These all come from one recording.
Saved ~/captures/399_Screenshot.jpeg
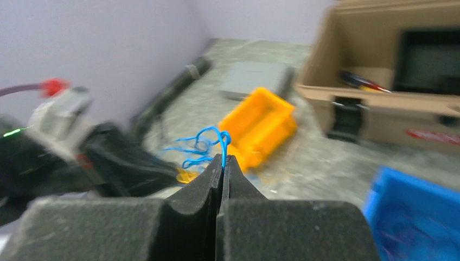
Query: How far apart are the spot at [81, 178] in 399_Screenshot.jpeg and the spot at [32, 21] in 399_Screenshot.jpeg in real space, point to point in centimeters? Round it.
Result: Approximately 52 cm.
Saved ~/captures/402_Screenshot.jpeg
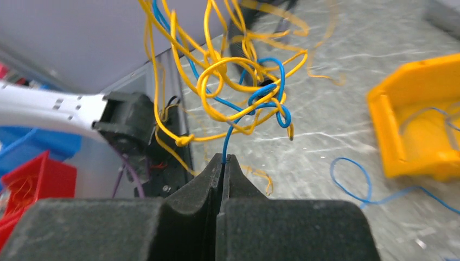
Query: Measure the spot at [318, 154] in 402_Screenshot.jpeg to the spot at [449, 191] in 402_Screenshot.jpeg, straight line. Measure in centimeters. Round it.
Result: About 15 cm, straight-line.
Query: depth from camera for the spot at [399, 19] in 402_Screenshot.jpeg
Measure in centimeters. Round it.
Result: The depth is 39 cm.
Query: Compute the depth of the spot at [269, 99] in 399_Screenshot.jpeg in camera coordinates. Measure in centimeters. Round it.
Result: The spot at [269, 99] in 399_Screenshot.jpeg sits about 58 cm away.
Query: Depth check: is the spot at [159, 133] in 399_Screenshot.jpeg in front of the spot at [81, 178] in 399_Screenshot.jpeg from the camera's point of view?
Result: No
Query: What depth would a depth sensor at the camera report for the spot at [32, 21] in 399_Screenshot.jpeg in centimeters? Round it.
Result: I'd say 56 cm.
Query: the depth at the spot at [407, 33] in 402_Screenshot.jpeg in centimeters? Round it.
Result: I'd say 38 cm.
